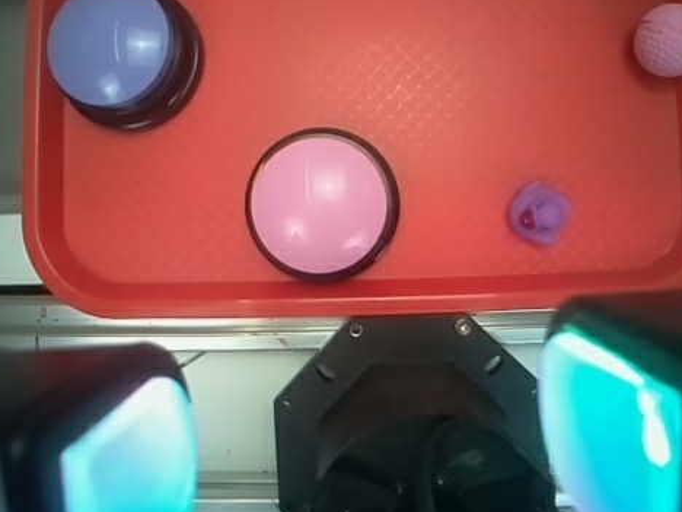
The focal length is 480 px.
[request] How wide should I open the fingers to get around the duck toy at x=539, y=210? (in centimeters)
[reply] The real-world width of the duck toy at x=539, y=210 is close to 3.3 centimeters.
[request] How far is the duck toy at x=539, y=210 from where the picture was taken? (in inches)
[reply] The depth of the duck toy at x=539, y=210 is 10.6 inches.
